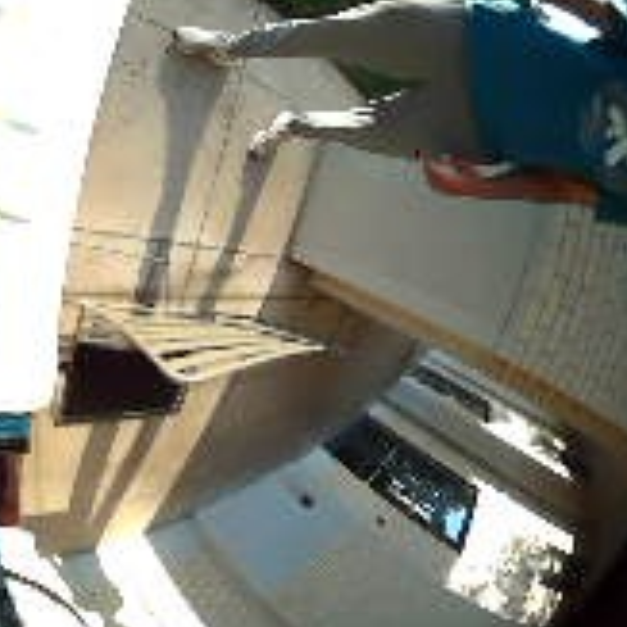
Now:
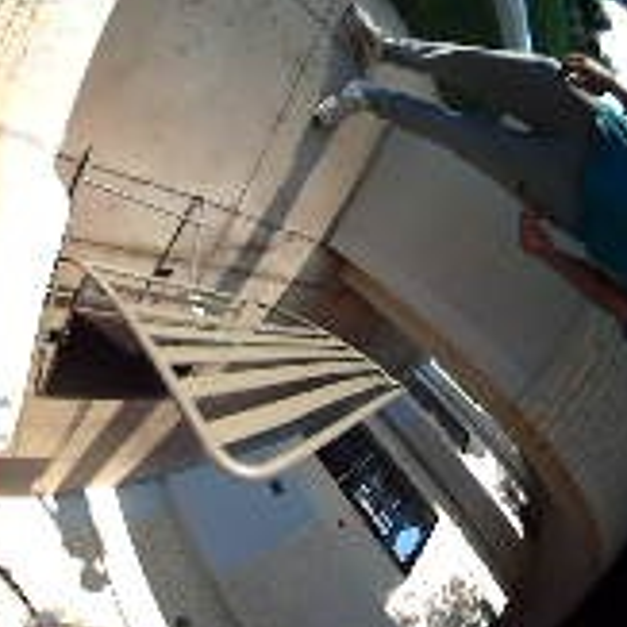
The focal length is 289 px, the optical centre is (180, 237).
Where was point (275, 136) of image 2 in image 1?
[219, 175]
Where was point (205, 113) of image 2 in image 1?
[156, 169]
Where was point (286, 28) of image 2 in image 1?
[212, 83]
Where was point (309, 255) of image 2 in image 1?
[276, 271]
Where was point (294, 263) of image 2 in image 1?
[262, 281]
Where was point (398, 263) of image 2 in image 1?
[354, 260]
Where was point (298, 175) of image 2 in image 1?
[246, 204]
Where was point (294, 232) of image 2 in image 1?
[255, 254]
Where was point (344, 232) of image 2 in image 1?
[303, 245]
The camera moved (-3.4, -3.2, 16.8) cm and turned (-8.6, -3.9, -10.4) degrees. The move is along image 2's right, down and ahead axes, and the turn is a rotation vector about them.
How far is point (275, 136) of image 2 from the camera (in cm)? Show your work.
Match in image 1: (219, 175)
Lens distortion: too large to triangulate
Estimated depth: about 98.9 cm
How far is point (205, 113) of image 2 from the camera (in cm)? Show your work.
Match in image 1: (156, 169)
Lens distortion: too large to triangulate
Estimated depth: about 85.0 cm
